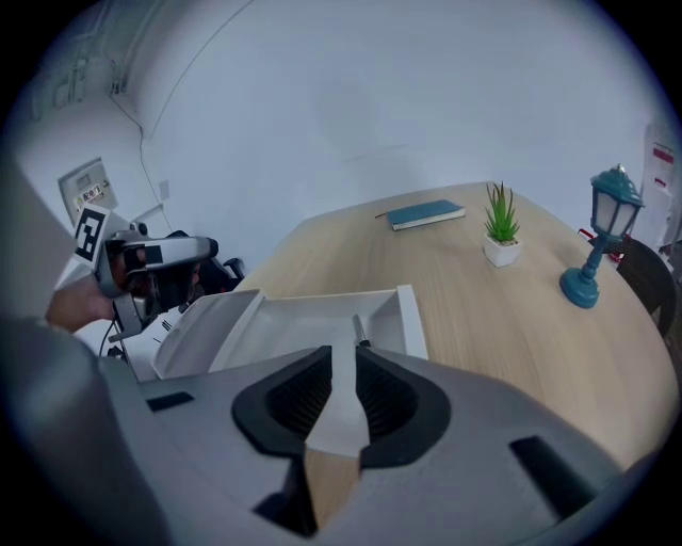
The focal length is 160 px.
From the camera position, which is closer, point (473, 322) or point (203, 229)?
point (473, 322)

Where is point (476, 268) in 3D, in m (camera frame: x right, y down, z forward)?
(0.241, -0.002, 0.239)

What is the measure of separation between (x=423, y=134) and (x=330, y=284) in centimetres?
72.7

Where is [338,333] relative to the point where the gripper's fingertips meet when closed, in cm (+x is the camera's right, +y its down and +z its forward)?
(0.1, 4.2, 12.3)

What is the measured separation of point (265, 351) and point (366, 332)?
0.17 meters

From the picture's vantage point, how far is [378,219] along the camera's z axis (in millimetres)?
544

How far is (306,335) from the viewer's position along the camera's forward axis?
24.2cm

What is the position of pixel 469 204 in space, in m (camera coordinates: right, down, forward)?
(0.420, -0.215, 0.429)

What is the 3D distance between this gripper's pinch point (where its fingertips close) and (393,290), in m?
0.12

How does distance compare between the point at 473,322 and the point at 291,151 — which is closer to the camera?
the point at 473,322

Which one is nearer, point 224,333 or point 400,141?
point 224,333

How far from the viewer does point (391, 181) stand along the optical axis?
68.2 centimetres

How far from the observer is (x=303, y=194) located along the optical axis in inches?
32.58

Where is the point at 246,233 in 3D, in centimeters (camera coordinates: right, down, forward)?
(-73.2, -27.7, 111.2)

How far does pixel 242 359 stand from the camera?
22.2 cm

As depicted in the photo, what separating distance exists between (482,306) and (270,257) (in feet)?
2.13

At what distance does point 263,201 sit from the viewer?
90.8 cm

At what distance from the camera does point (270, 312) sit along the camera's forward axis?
10.29 inches

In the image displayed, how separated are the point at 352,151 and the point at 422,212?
0.46m

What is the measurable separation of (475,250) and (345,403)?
0.35 metres

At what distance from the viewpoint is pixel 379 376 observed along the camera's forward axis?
76 millimetres

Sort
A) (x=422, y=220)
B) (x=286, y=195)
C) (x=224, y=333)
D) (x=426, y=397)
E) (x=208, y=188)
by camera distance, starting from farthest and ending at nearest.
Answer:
(x=208, y=188) → (x=286, y=195) → (x=422, y=220) → (x=224, y=333) → (x=426, y=397)

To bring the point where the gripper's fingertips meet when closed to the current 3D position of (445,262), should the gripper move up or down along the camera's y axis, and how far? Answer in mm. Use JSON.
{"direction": "up", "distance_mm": 65}

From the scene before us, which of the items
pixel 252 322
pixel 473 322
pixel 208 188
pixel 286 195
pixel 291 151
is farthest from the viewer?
pixel 208 188

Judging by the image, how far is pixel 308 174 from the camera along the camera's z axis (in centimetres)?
75.2

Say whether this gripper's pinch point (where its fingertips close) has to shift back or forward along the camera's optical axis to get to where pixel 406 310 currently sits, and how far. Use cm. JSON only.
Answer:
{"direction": "forward", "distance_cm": 5.9}

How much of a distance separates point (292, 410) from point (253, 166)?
3.607 ft
